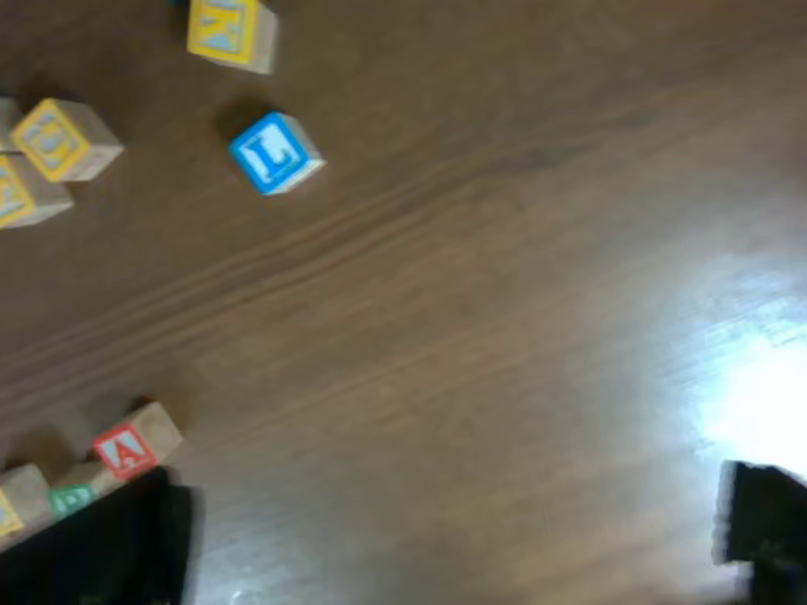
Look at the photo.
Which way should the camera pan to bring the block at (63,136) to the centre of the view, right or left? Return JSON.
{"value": "left"}
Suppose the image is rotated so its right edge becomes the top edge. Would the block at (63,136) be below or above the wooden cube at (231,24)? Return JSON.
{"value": "below"}
